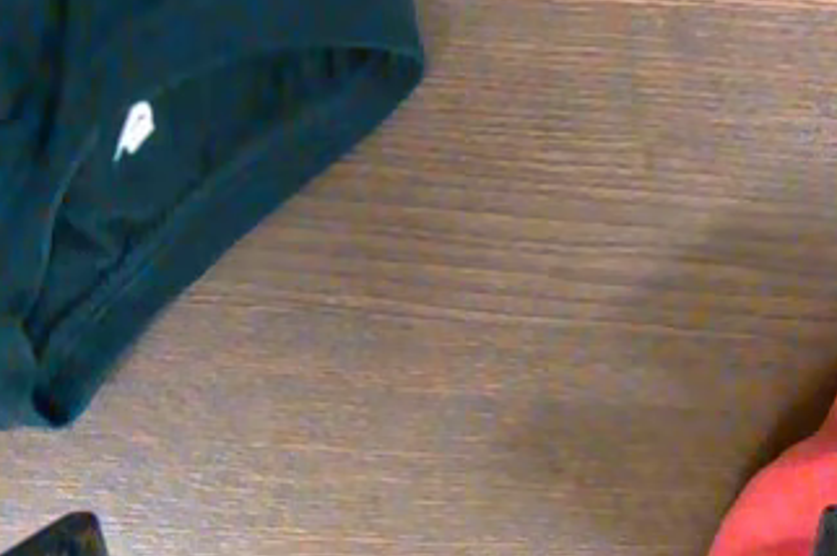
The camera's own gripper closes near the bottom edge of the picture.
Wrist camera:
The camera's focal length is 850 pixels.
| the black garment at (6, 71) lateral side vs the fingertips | left |
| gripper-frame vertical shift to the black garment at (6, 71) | 14 millimeters up |
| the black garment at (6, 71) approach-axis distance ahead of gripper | 166 millimeters |
